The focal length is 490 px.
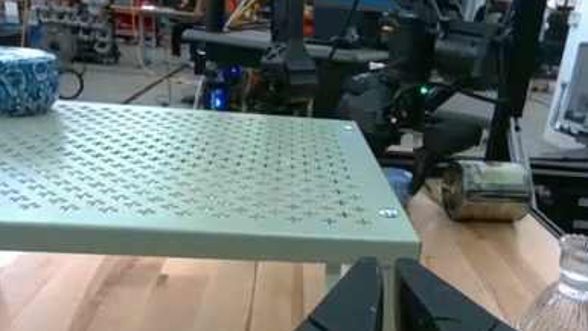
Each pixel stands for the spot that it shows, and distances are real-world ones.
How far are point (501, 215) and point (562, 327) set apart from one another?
20.1 cm

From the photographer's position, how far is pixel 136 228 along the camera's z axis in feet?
0.721

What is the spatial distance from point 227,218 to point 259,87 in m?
0.524

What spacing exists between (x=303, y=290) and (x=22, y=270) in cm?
20.4

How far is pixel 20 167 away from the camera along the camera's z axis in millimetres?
277

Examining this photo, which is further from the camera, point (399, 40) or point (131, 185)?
point (399, 40)

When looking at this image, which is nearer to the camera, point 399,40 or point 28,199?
point 28,199

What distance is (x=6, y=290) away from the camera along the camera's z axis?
0.347 meters

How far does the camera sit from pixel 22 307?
335mm

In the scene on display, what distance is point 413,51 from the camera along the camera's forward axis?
1.884ft

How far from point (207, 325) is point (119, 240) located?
0.134m

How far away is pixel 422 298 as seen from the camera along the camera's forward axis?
8.1 cm

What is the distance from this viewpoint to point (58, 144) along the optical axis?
31.4 cm

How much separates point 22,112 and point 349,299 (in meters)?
0.363

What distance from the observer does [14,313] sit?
325 mm

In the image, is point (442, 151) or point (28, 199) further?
point (442, 151)

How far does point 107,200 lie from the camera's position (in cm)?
24.3

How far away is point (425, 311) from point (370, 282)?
14mm

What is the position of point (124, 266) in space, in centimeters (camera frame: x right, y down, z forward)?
(-12.9, 7.8, 38.9)

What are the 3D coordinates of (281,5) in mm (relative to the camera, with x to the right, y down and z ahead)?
(-15, -217, 688)

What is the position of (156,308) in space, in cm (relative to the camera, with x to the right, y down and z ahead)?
(-9.3, 9.8, 34.3)
